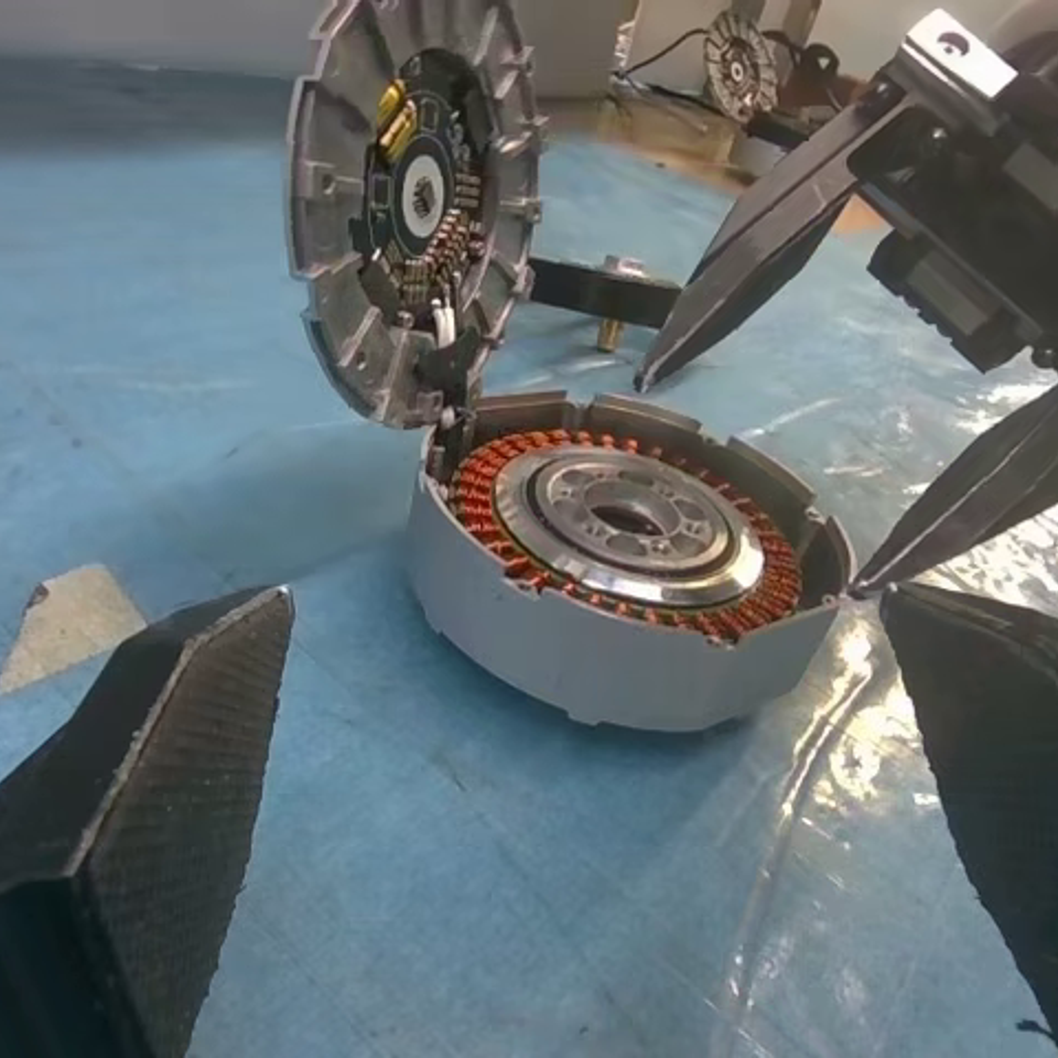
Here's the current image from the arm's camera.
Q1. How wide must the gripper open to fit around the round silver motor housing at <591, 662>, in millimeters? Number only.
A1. 84

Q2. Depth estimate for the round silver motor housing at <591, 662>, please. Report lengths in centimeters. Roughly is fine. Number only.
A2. 15

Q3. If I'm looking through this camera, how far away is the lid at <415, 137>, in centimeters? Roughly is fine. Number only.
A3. 16

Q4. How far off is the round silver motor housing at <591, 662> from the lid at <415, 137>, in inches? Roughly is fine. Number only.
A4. 4

